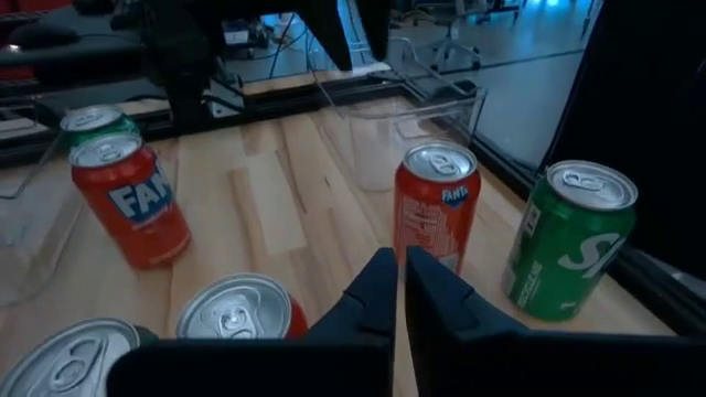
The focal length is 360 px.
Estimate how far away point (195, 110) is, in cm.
55.6
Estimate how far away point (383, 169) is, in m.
0.417
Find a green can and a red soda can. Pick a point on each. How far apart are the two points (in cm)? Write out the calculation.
Green can: pixel (577, 224), depth ≈ 22.6 cm
Red soda can: pixel (244, 308), depth ≈ 17.3 cm
Difference across the image ≈ 19.9 cm
Depth difference = 22.6 - 17.3 = 5.3 cm
Distance = √(difference across the image² + depth difference²) = √(19.9² + 5.3²) = 20.6 cm
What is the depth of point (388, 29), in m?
0.239
